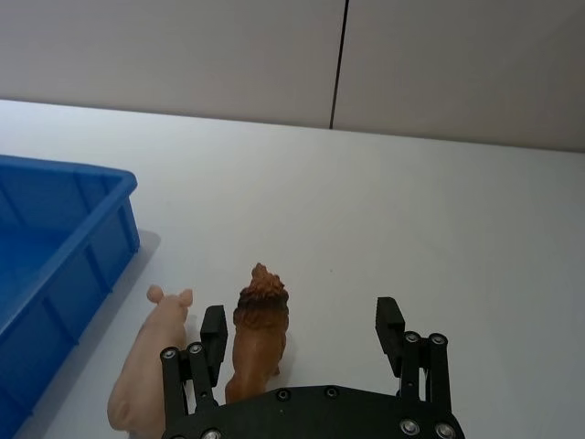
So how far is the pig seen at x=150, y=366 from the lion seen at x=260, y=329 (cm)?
Around 6.1 centimeters.
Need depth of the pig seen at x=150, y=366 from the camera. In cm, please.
Around 19.0 centimeters.
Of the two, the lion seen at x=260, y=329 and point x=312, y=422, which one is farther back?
The lion seen at x=260, y=329.
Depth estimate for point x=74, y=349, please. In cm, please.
Around 24.5 centimeters.
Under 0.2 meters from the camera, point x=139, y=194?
No.
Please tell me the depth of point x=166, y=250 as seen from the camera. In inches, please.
Around 12.8 inches.
